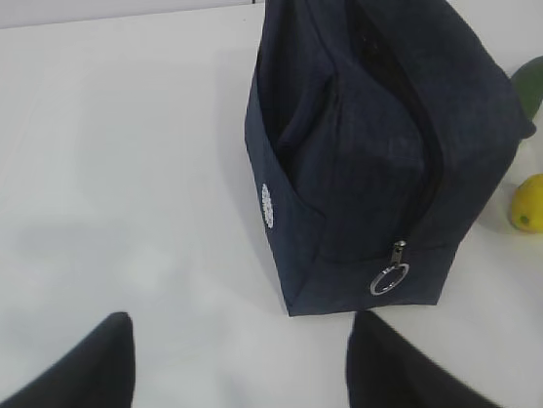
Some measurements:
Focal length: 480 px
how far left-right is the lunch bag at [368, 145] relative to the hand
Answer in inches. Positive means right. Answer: +2.6
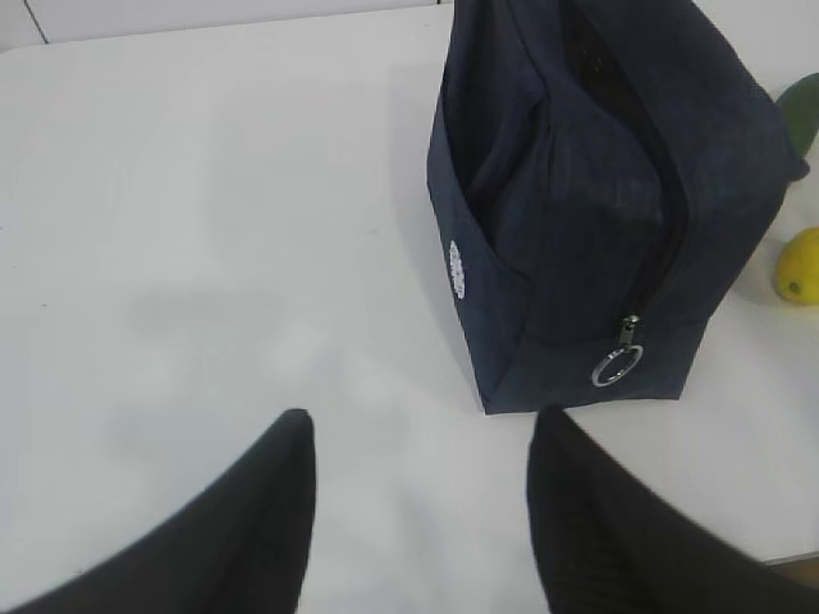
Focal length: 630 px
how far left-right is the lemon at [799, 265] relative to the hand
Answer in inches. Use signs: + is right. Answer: +9.4
